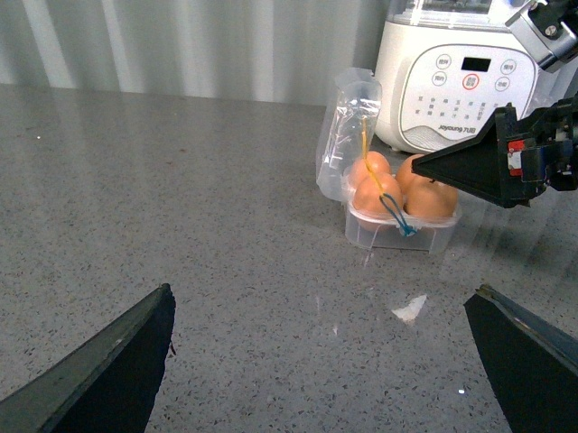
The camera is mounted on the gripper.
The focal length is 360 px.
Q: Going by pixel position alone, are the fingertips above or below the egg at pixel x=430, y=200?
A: Below.
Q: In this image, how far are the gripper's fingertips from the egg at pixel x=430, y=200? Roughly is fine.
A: About 0.24 metres.
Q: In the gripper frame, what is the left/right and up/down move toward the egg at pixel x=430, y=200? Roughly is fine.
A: Right: 0.11 metres, down: 0.07 metres.
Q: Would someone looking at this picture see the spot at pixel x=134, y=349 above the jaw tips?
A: No.
